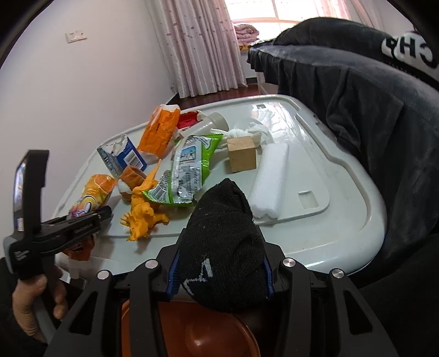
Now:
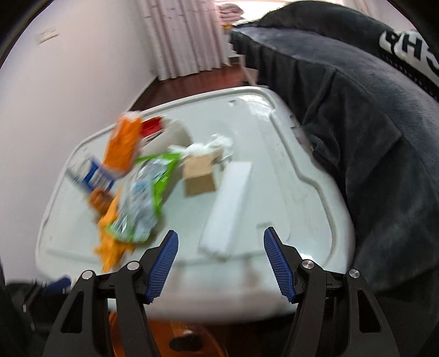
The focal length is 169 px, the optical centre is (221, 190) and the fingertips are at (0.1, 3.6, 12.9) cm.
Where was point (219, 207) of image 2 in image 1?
[264, 174]
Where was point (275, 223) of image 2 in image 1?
[315, 192]
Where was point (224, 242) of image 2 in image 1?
[273, 202]
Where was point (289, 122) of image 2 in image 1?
[313, 120]
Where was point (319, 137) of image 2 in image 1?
[341, 125]
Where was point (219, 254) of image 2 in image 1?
[269, 214]
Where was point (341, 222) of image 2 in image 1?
[371, 190]
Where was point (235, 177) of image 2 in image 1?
[275, 152]
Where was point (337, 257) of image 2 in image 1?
[373, 218]
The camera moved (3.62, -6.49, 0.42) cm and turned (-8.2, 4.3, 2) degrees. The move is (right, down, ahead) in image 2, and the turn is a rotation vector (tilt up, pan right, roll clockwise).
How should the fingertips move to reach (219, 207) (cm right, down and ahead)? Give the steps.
In image 1: (264, 174)
Lens distortion: small
With the camera's turn undone = (264, 174) rotated by (8.2, -4.3, -2) degrees = (251, 148)
Parallax in y = 148 − 207 = -59 px
Pixels from centre = 148 − 190 = -42 px
Depth = (focal length × move down − pixels from centre × move ahead) / parallax = (169 × (-6.49) − (-42) × 0.42) / (-59) = (-1096.81 − (-17.64)) / (-59) = -1079.17 / (-59) = 18.3 cm
Right of the camera = (x − centre x) × depth / focal length = (219 − 221) × 18.3 / 169 = -0.2 cm
Down from the camera = (y − centre y) × depth / focal length = (207 − 190) × 18.3 / 169 = 1.8 cm
From the fingertips = (right, down, depth) − fingertips = (-0.2, 1.8, 18.3) − (0.1, 3.6, 12.9) = (-0.3, -1.8, 5.4) cm
Would the fingertips close on that exact spot? no
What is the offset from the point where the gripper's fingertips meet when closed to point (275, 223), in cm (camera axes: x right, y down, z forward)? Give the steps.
In image 1: (315, 192)
Lens distortion: noticeable, but triangulation still works here
With the camera's turn undone = (315, 192) rotated by (8.2, -4.3, -2) degrees = (299, 165)
Parallax in y = 165 − 223 = -58 px
Pixels from centre = 165 − 190 = -25 px
Depth = (focal length × move down − pixels from centre × move ahead) / parallax = (169 × (-6.49) − (-25) × 0.42) / (-58) = (-1096.81 − (-10.5)) / (-58) = -1086.31 / (-58) = 18.7 cm
Right of the camera ≈ 6.4 cm
Down from the camera ≈ 3.9 cm
From the fingertips = (right, down, depth) − fingertips = (6.4, 3.9, 18.7) − (0.1, 3.6, 12.9) = (6.3, 0.3, 5.8) cm
Would the fingertips close on that exact spot? no
